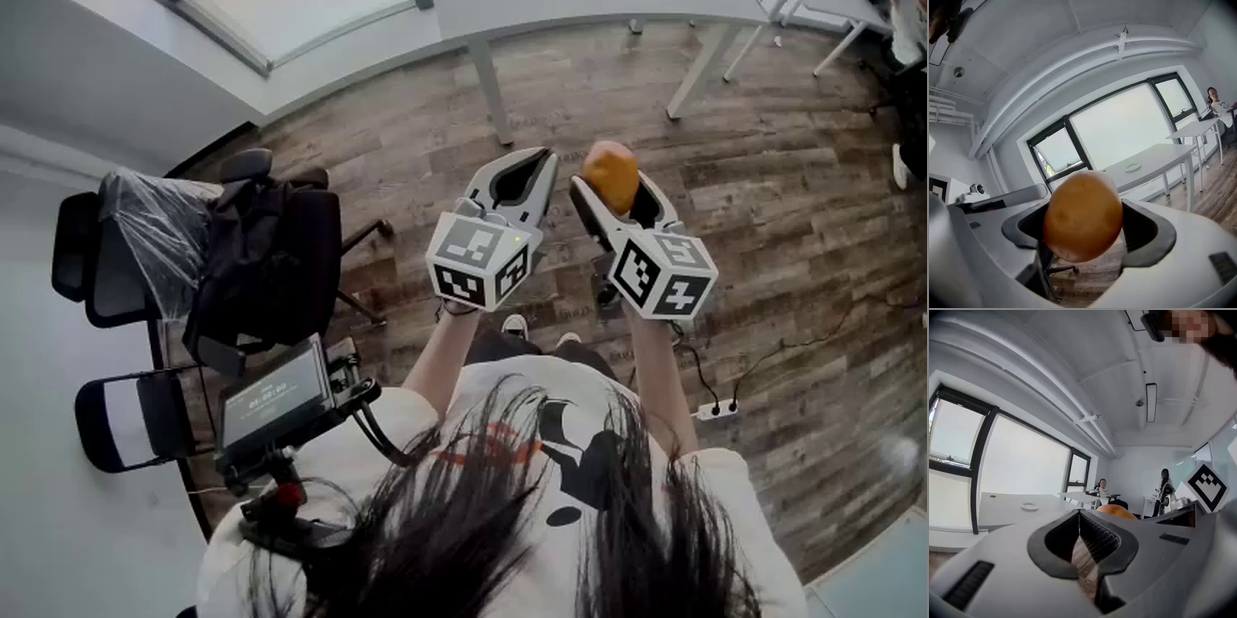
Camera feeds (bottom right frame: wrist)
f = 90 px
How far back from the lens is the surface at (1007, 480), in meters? About 1.053 meters from the camera.
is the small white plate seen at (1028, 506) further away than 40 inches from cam no
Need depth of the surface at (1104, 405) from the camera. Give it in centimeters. Depth: 242.4 centimeters.
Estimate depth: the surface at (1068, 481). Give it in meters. 2.037 meters from the camera.
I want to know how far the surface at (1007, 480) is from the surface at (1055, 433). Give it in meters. 1.064 meters or so.
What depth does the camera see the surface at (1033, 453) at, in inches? 55.0 inches from the camera.
